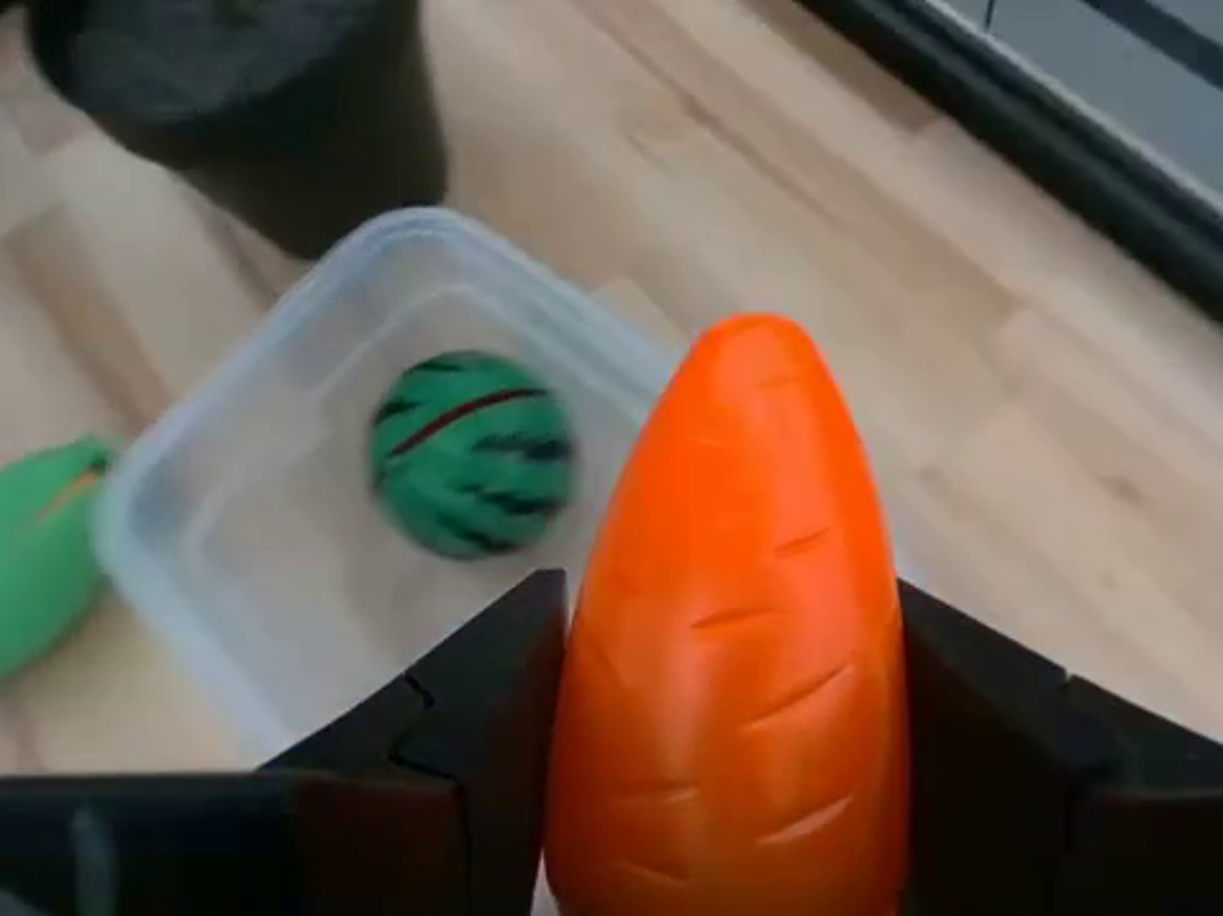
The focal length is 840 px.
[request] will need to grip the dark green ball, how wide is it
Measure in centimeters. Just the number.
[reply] 5.4
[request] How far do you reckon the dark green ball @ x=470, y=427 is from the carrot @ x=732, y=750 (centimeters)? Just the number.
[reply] 16.1
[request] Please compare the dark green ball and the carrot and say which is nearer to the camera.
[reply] carrot
